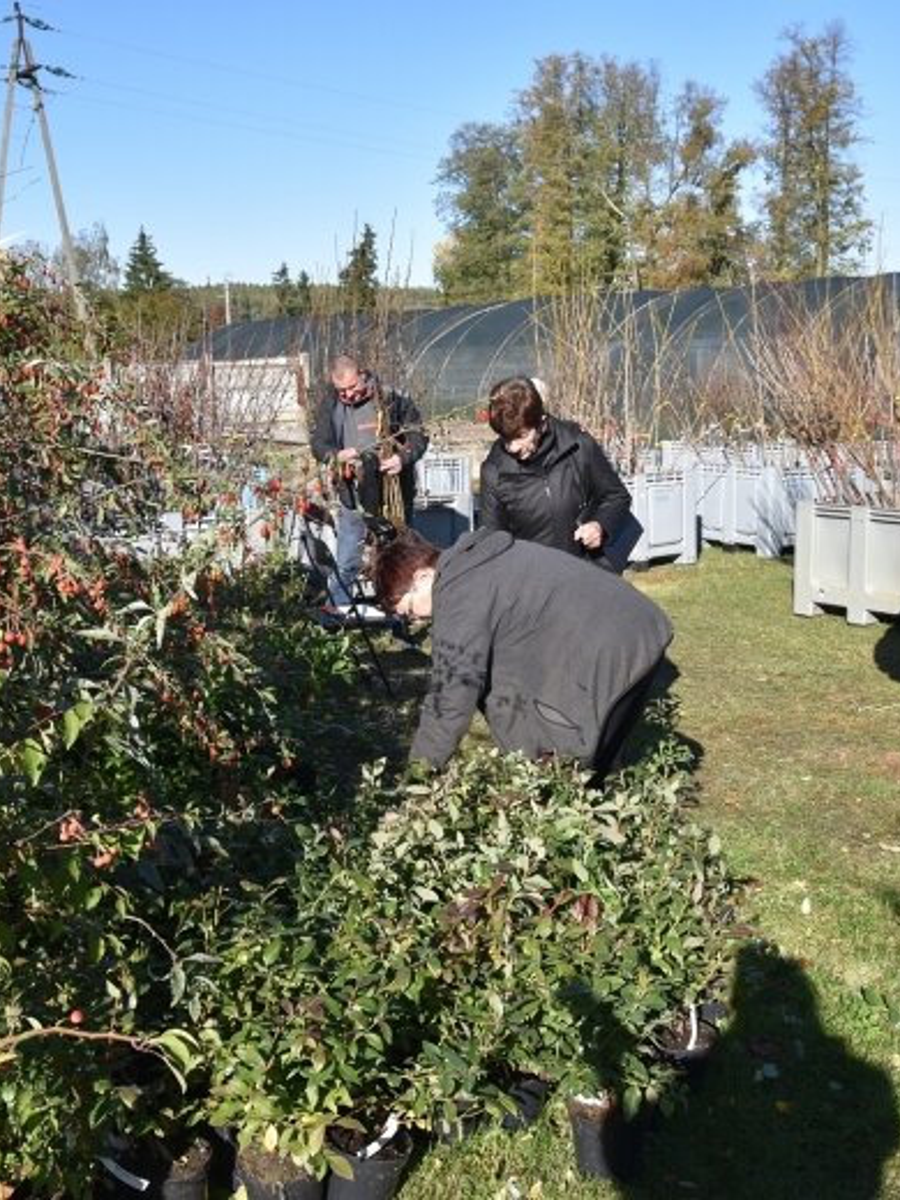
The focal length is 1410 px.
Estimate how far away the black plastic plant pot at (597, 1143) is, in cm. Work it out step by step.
Edge pixels: (597, 1097), (597, 1180)
Actual size: about 18.1 cm
Apparent size = 1180 - 1097 = 83 px
Distance from the camera = focal length * actual size / apparent size = 1410 * 18.1 / 83 = 307.5 cm
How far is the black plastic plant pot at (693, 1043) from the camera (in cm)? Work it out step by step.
Edge pixels: (667, 1065), (721, 1014)
Actual size: about 17.4 cm
Apparent size = sqrt((721 - 667)^2 + (1065 - 1014)^2) = 74 px
Distance from the camera = focal length * actual size / apparent size = 1410 * 17.4 / 74 = 331.5 cm
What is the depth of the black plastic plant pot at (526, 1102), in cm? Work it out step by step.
Edge pixels: (529, 1075), (515, 1130)
Actual size: about 12.6 cm
Apparent size = sqrt((529 - 515)^2 + (1130 - 1075)^2) = 57 px
Distance from the camera = focal length * actual size / apparent size = 1410 * 12.6 / 57 = 311.7 cm
